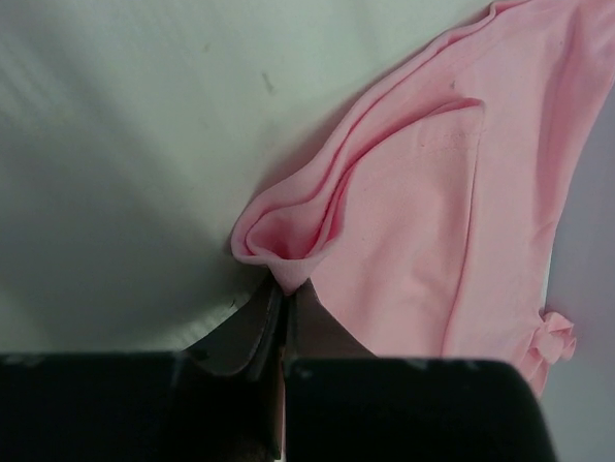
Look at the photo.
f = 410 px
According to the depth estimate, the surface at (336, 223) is 152 millimeters from the camera.
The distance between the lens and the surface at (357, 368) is 32 millimeters.
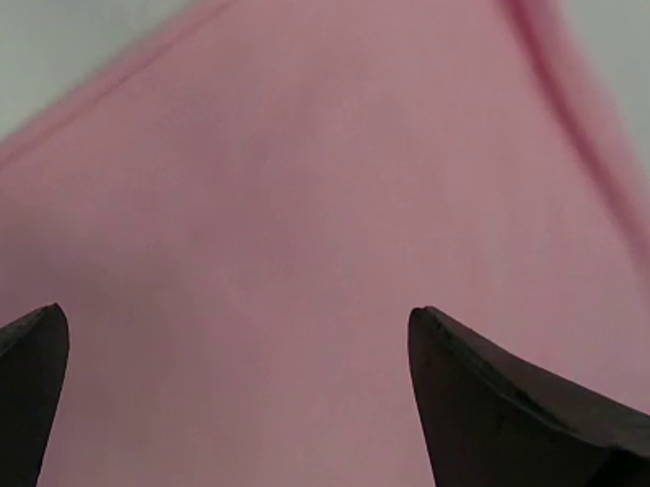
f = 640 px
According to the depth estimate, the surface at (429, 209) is 327 millimeters from the camera.
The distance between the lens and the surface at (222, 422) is 268 millimeters.
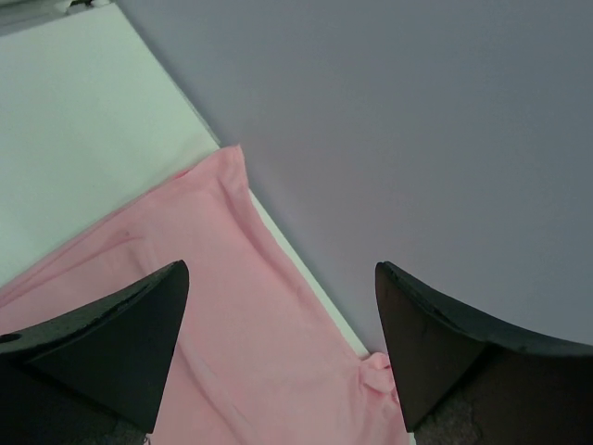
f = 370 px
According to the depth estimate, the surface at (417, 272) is 423 millimeters from the camera.
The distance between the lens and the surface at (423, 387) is 94 millimeters.
